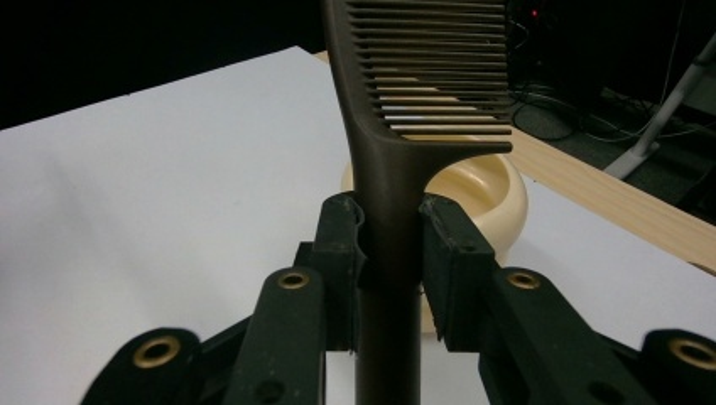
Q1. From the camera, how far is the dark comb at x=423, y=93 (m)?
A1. It's 0.098 m away.

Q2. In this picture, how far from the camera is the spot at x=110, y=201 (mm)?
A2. Roughly 316 mm.

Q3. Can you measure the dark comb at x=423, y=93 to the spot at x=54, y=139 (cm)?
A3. They're about 43.7 cm apart.

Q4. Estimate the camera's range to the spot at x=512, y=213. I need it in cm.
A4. I'd say 18.1 cm.

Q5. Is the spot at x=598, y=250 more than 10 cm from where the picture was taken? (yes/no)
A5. yes

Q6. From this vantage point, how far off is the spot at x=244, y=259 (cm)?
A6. It's about 27.5 cm away.

